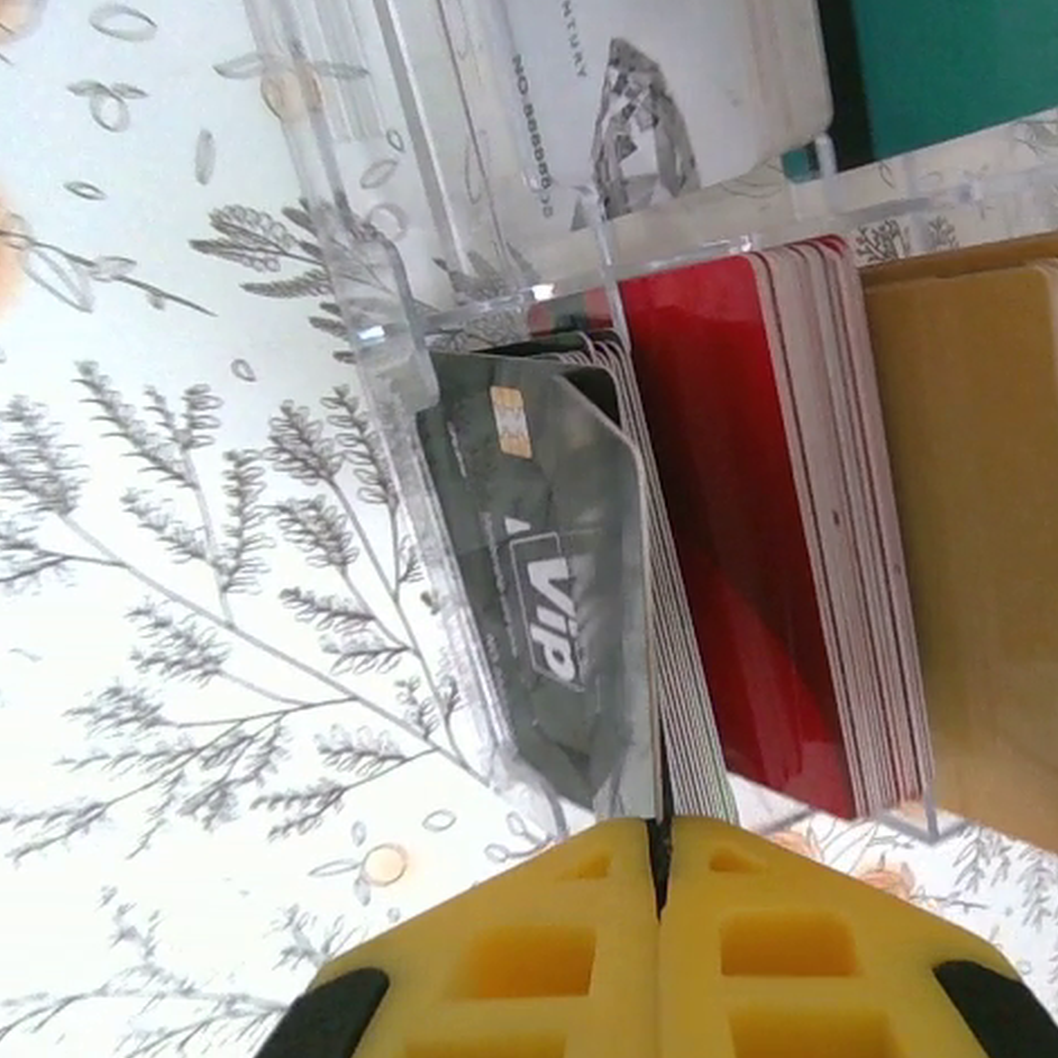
[request] Roughly how long would you say the dark red card seen at <697, 317> is? No need to be exact. Use a full sentence.
[reply] In the real world, the longest dimension of the dark red card seen at <697, 317> is about 8 centimeters.
